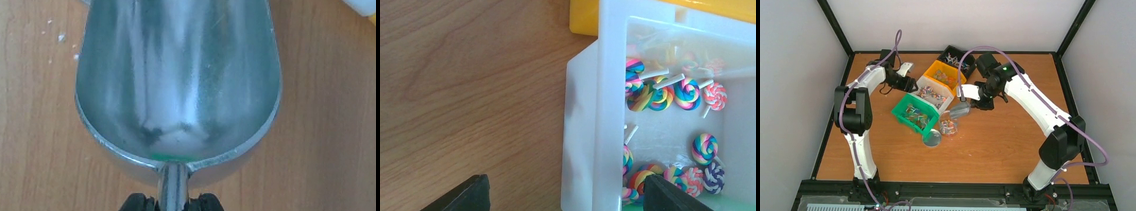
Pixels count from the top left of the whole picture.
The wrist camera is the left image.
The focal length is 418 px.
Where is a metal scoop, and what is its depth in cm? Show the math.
Pixel: (174, 49)
Opposite edges: (89, 130), (267, 130)
Size in pixels = 267 - 89 = 178 px
True size ≈ 4.5 cm
Distance from the camera = focal length × true size / size in pixels = 418 × 4.5 / 178 = 10.6 cm
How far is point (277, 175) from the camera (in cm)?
29.7
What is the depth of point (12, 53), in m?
0.267
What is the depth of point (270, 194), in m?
0.297
